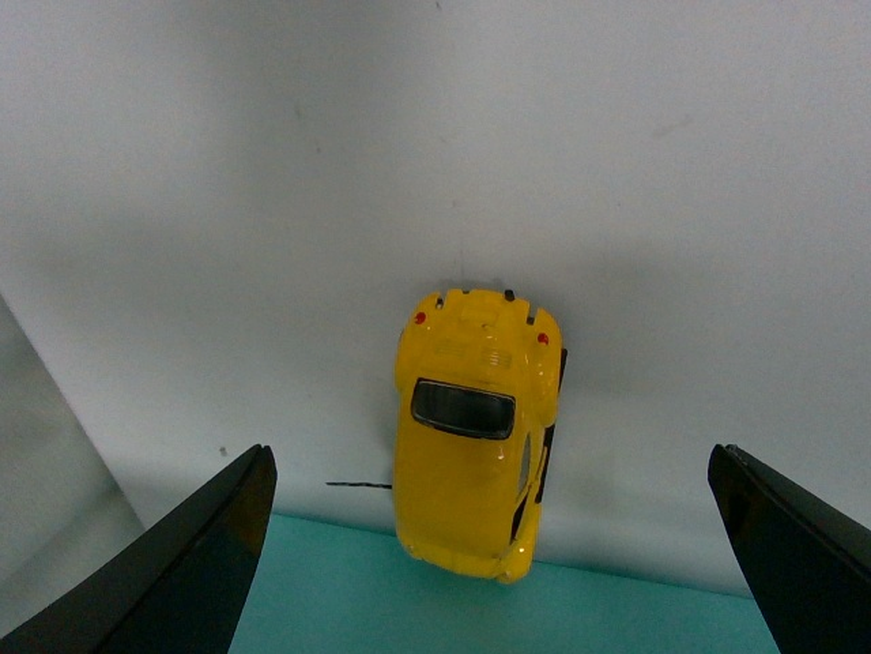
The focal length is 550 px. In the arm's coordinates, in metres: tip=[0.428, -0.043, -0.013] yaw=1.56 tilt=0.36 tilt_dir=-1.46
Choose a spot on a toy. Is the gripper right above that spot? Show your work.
Toy: at (479, 360)
Spot straight below the gripper: (528, 341)
Offset right in the picture ≈ -0.011 m
Offset up in the picture ≈ -0.004 m
Picture right, in the arm's axes = (cos(yaw), sin(yaw)) = (cos(1.56), sin(1.56)) = (0.011, 1.000)
Picture up, in the arm's axes = (-sin(yaw), cos(yaw)) = (-1.000, 0.011)
Move = offset right * picture right + offset up * picture up = -0.011 * (0.011, 1.000) + (-0.004) * (-1.000, 0.011) = (0.004, -0.011) m
Target = tip + move = (0.428, -0.043) + (0.004, -0.011) = (0.432, -0.054) m
Length of the move = sqrt(0.004^2 + (-0.011)^2) = 0.012 m
Lined up (within 0.02 m)? 0.012 < 0.02, so yes
